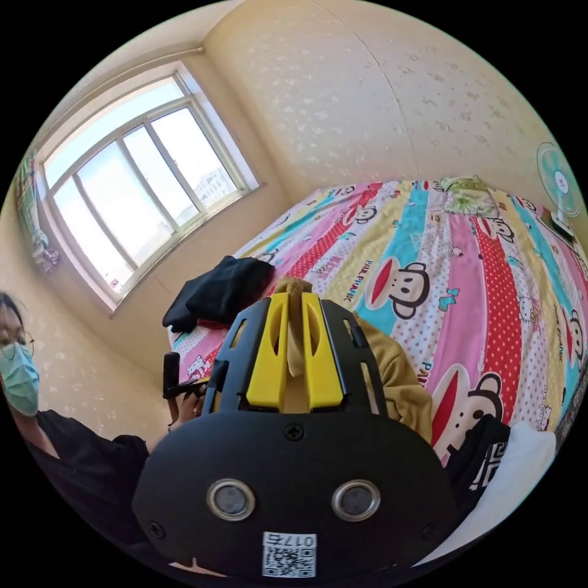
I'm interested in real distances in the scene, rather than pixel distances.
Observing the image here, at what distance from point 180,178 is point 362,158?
1694mm

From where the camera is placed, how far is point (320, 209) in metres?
1.102

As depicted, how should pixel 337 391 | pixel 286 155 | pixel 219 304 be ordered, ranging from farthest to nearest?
pixel 286 155, pixel 219 304, pixel 337 391

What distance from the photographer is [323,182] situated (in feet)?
4.686

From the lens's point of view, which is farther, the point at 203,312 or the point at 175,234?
the point at 175,234

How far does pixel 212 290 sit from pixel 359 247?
61.4 centimetres

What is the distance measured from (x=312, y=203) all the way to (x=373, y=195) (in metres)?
0.508

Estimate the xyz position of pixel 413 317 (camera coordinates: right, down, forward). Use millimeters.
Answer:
(295, 42, 375)

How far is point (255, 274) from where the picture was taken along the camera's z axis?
27.70 inches

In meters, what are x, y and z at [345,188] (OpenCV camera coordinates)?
(0.415, -0.939, 1.239)

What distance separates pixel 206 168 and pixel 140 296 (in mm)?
1468

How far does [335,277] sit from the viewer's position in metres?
0.578

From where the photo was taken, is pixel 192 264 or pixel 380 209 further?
pixel 192 264

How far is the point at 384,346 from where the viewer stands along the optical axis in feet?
1.119

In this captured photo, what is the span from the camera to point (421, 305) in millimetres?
381

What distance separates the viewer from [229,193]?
5.451ft

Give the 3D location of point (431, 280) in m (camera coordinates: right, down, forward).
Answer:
(0.394, -0.059, 0.409)

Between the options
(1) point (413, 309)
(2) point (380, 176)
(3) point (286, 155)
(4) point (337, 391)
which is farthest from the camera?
(3) point (286, 155)

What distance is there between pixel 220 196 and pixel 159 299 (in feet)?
4.130

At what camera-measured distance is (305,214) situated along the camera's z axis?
1.134 meters

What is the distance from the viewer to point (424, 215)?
61.6 centimetres

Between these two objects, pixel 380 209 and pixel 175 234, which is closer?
pixel 380 209

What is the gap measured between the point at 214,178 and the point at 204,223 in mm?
655
